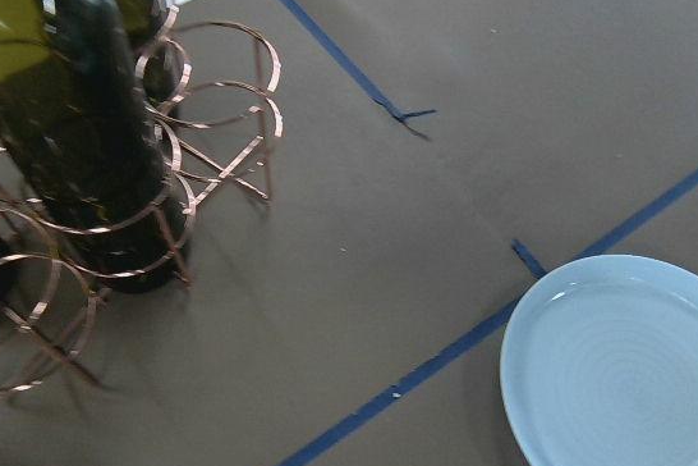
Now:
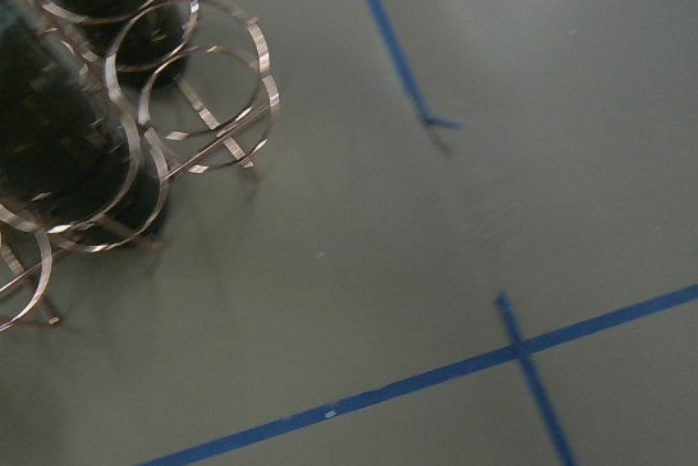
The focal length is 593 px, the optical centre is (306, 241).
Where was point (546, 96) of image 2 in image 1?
[486, 83]
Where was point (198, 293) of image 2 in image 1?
[240, 312]
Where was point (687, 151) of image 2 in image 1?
[612, 98]
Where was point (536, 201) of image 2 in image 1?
[512, 161]
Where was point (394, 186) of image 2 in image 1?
[389, 177]
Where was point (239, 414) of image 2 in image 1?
[316, 414]
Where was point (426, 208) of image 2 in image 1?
[423, 187]
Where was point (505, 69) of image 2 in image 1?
[446, 70]
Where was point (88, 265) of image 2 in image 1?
[118, 316]
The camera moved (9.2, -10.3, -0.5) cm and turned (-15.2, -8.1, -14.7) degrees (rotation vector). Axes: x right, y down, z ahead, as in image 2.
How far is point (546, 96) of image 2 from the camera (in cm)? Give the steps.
Match in image 1: (486, 83)
Lens distortion: small
With the camera's turn undone = (486, 83) rotated by (15.2, 8.1, 14.7) degrees = (671, -43)
Shift in y = -43 − 96 = -139 px
Pixels from centre = -43 − 241 = -284 px
Depth = (focal length × move down − pixels from centre × move ahead) ÷ shift = (593 × (-10.3) − (-284) × (-0.5)) ÷ (-139) = (-6107.9 − 142) ÷ (-139) = -6249.9 ÷ (-139) = 45.0 cm
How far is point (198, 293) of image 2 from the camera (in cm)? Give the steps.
Match in image 1: (240, 312)
Lens distortion: small
With the camera's turn undone = (240, 312) rotated by (15.2, 8.1, 14.7) degrees = (328, 147)
Shift in y = 147 − 293 = -146 px
Pixels from centre = 147 − 241 = -94 px
Depth = (focal length × move down − pixels from centre × move ahead) ÷ shift = (593 × (-10.3) − (-94) × (-0.5)) ÷ (-146) = (-6107.9 − 47) ÷ (-146) = -6154.9 ÷ (-146) = 42.2 cm
